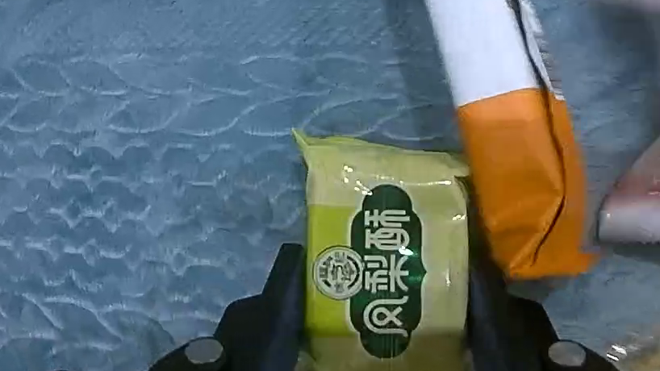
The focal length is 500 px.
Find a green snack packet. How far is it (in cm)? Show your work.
Pixel: (387, 252)
Opposite edges: (307, 279), (466, 284)
Size in the image = sqrt((466 - 307)^2 + (284 - 279)^2) = 159 px
Real size: about 3.5 cm
Depth = focal length * real size / size in the image = 500 * 3.5 / 159 = 11.0 cm
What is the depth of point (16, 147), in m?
0.132
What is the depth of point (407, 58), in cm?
15.0
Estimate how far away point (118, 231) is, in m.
0.129
